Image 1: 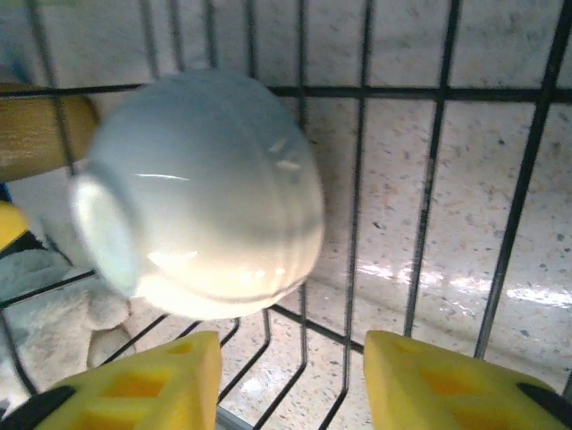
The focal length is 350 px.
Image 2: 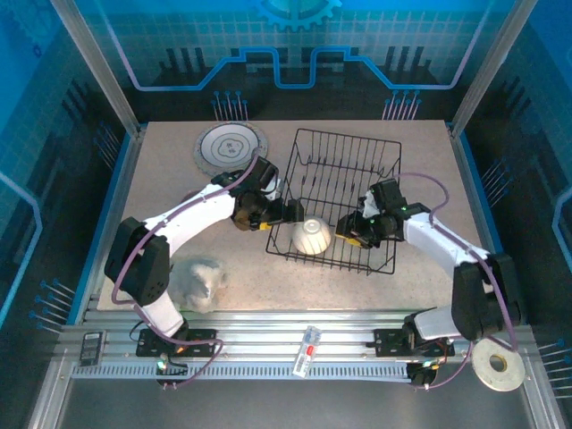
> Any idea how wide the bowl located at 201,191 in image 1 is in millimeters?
~100 mm
